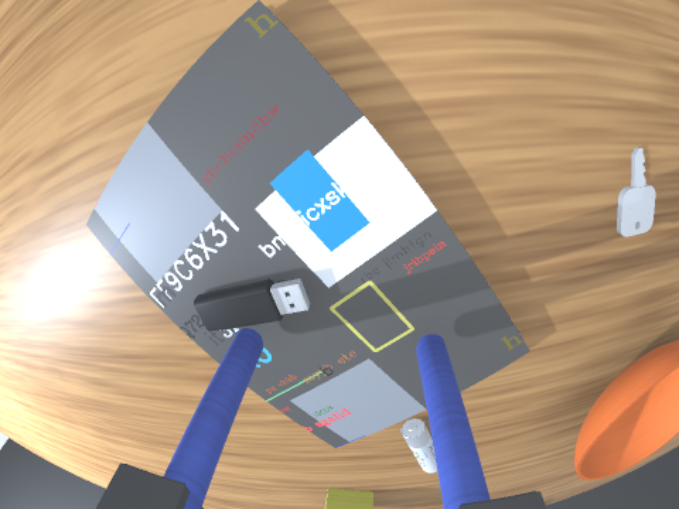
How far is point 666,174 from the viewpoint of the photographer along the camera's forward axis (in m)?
0.098

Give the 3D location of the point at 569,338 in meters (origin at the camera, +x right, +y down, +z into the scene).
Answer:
(0.121, 0.045, 0.140)

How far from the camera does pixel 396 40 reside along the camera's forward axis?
0.095 meters

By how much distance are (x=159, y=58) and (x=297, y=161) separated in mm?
76

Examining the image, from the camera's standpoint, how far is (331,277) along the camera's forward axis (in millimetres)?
125

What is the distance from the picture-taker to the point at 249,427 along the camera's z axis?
0.189 metres

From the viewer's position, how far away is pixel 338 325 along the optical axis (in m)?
0.135

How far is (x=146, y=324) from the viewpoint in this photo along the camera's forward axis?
16.0 cm

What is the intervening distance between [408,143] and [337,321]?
7.6cm

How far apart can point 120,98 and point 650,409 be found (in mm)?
394

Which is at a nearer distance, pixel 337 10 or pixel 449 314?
pixel 337 10

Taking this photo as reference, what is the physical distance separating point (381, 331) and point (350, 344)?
15 mm

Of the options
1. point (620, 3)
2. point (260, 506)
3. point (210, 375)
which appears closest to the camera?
point (620, 3)

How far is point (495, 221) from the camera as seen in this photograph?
0.390 ft

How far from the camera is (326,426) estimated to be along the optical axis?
16.6 centimetres

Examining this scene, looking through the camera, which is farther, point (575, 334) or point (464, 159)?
point (575, 334)

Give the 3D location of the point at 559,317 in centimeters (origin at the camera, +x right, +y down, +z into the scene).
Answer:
(10.9, 3.2, 13.5)
